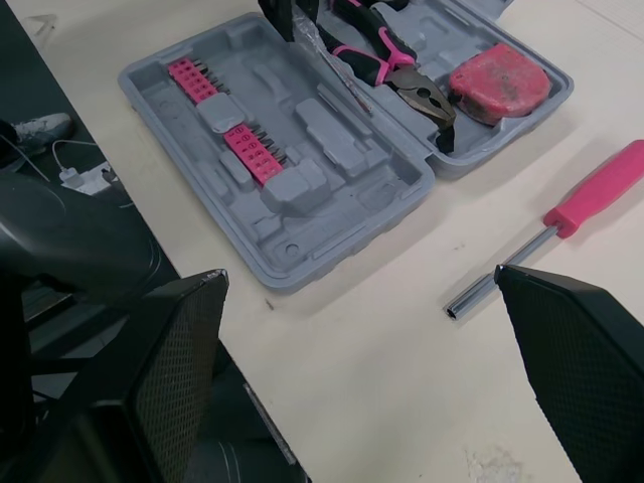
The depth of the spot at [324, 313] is 21.6 cm.
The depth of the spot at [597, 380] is 6.6 cm.
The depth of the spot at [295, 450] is 18.7 cm.
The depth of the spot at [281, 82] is 28.0 cm.
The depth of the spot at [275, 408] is 19.5 cm.
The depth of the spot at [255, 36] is 30.0 cm.
